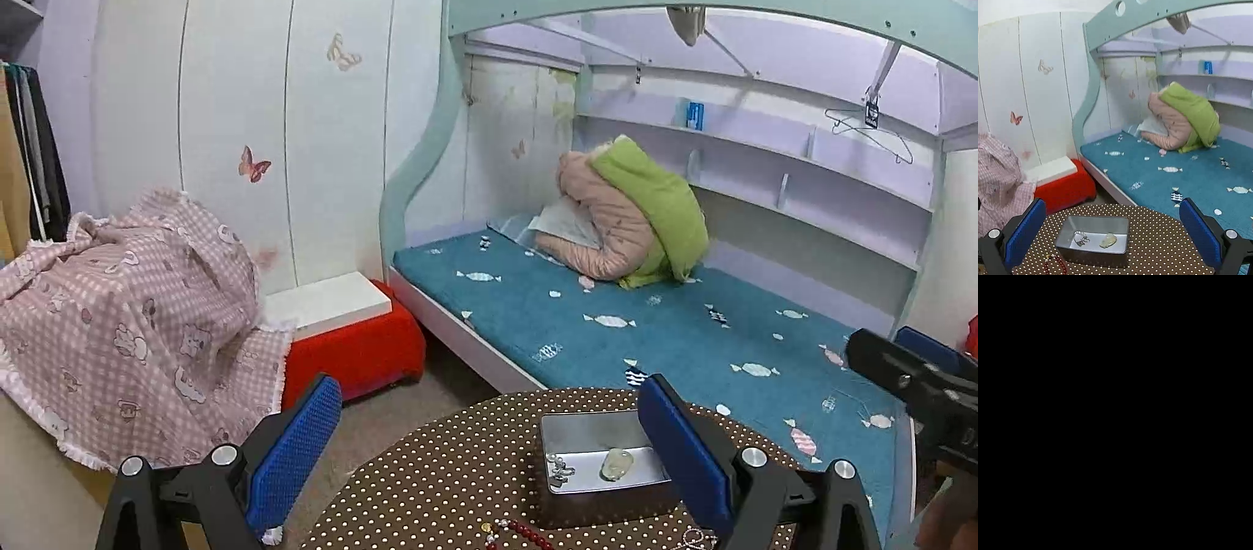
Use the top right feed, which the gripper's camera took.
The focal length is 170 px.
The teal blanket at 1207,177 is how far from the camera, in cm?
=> 93.2 cm
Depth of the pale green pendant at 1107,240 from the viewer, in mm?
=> 328 mm
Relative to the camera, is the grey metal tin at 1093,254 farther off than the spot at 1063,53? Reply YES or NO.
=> NO
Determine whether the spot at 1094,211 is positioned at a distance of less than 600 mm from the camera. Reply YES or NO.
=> YES
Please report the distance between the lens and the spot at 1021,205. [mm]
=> 1030 mm
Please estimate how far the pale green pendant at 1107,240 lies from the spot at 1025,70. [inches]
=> 56.3 in
